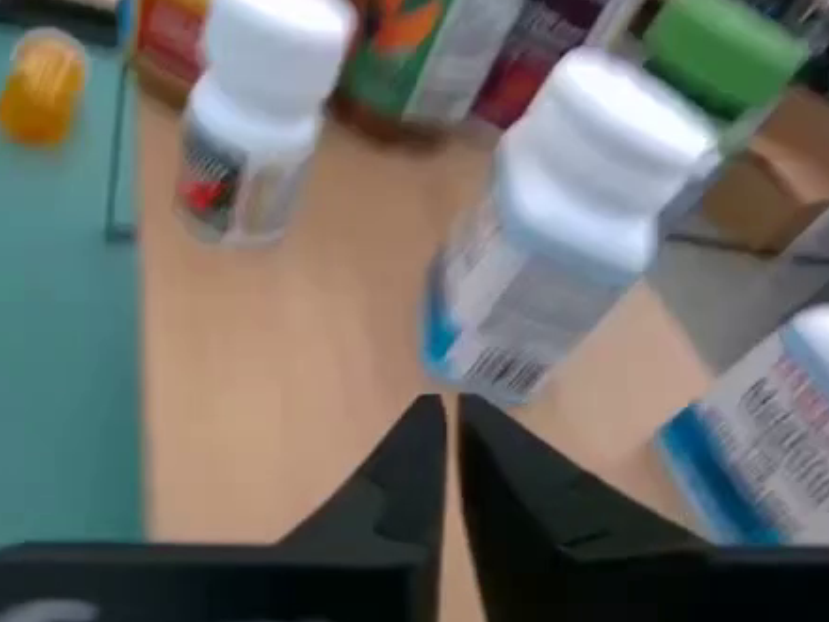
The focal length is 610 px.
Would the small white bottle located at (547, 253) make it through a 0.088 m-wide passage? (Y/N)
Y.
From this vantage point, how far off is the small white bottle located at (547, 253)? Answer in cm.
I'd say 13.7 cm.
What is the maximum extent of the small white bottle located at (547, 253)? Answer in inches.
Probably 3.6 in.
